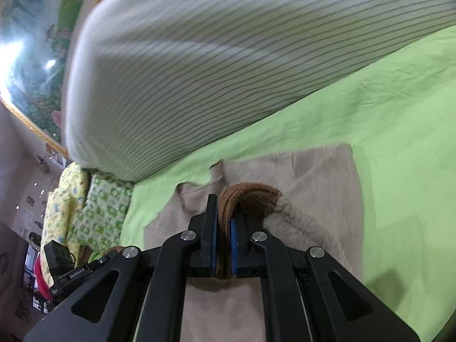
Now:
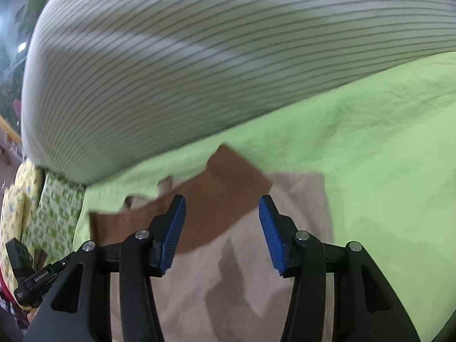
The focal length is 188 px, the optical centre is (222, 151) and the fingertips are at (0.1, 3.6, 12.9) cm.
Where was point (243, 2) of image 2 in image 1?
[269, 9]
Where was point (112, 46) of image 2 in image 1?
[163, 52]
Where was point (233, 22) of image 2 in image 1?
[264, 25]
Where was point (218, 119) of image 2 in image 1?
[261, 107]
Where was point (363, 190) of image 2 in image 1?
[385, 156]
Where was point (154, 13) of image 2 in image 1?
[198, 23]
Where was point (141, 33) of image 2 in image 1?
[188, 40]
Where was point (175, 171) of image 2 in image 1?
[226, 156]
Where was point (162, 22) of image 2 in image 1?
[206, 30]
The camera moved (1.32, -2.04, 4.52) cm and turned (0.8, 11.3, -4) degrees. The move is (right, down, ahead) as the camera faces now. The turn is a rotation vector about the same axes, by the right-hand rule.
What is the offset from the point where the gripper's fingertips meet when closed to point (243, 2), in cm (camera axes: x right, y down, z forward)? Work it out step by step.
In image 1: (269, 9)
Lens distortion: too large to triangulate
Estimated depth ≈ 14.8 cm
Right of the camera ≈ 2.2 cm
Down from the camera ≈ -15.3 cm
From the fingertips = (right, down, depth) − fingertips = (2.2, -15.3, 14.8) − (0.1, 3.6, 12.9) = (2.1, -18.9, 1.9) cm
Would the fingertips close on that exact spot? no
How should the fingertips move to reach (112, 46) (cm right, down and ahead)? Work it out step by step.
In image 1: (163, 52)
Lens distortion: too large to triangulate
Estimated depth ≈ 17.6 cm
Right of the camera ≈ -13.5 cm
Down from the camera ≈ -13.0 cm
From the fingertips = (right, down, depth) − fingertips = (-13.5, -13.0, 17.6) − (0.1, 3.6, 12.9) = (-13.6, -16.6, 4.7) cm
Would the fingertips close on that exact spot? no
